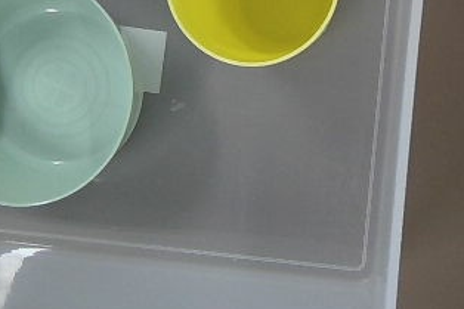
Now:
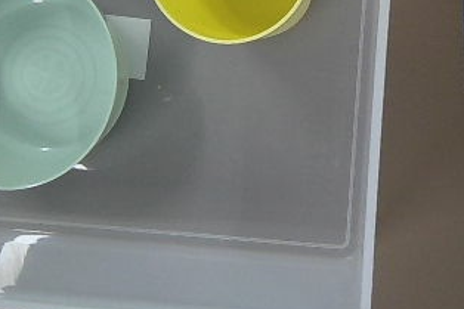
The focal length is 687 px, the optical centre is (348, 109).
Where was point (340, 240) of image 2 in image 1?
[356, 262]
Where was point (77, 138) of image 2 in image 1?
[89, 152]
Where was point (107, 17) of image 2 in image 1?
[121, 28]
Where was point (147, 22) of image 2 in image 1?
[162, 35]
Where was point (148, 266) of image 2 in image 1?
[160, 287]
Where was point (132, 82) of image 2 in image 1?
[146, 95]
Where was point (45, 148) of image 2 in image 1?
[56, 162]
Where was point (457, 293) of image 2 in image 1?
out of view
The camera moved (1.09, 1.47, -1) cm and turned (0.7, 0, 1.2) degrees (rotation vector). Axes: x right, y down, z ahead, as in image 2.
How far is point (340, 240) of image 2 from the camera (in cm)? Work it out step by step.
Match in image 1: (356, 262)
Lens distortion: small
Without the rotation = (356, 262) rotated by (-0.7, 0, -1.2) degrees = (359, 271)
Parallax in y = 271 - 240 = 31 px
Pixels from centre = 271 - 109 = 162 px
Depth = (focal length * move down - pixels from centre * move ahead) / parallax = (687 * 1.47 - 162 * (-1)) / 31 = (1009.89 - (-162)) / 31 = 1171.89 / 31 = 37.8 cm
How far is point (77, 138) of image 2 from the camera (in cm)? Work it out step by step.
Match in image 1: (89, 152)
Lens distortion: small
Without the rotation = (89, 152) rotated by (-0.7, 0, -1.2) degrees = (90, 166)
Parallax in y = 166 - 138 = 28 px
Pixels from centre = 166 - 109 = 57 px
Depth = (focal length * move down - pixels from centre * move ahead) / parallax = (687 * 1.47 - 57 * (-1)) / 28 = (1009.89 - (-57)) / 28 = 1066.89 / 28 = 38.1 cm
